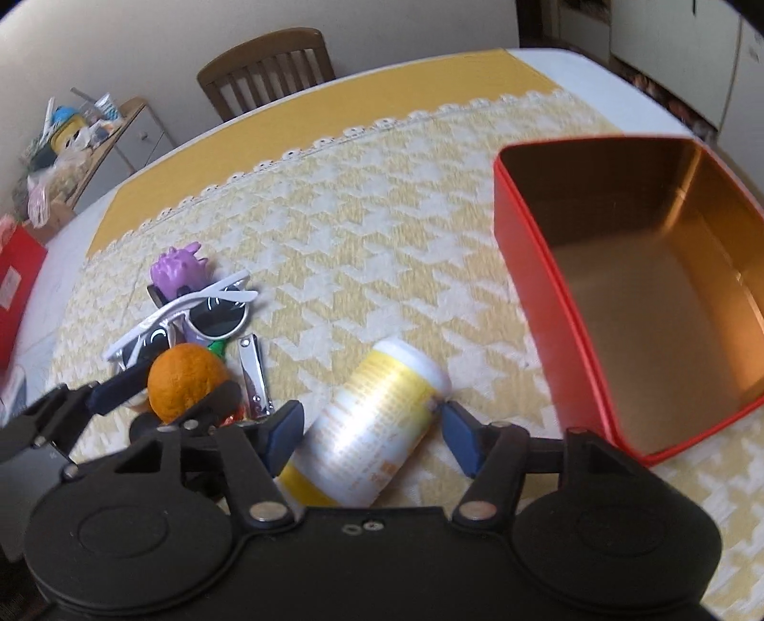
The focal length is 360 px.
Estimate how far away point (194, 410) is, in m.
0.153
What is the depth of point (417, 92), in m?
0.353
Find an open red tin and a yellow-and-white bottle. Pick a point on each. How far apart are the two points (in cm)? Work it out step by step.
Open red tin: pixel (549, 287), depth ≈ 14.2 cm
Yellow-and-white bottle: pixel (376, 420), depth ≈ 14.3 cm
Gap across the image ≈ 9.4 cm
Depth gap = 14.3 − 14.2 = 0.1 cm
Total distance = √(gap across the image² + depth gap²) = √(9.4² + 0.1²) = 9.4 cm
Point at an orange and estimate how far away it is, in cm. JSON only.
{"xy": [185, 382], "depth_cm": 17.6}
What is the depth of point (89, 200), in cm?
57.7
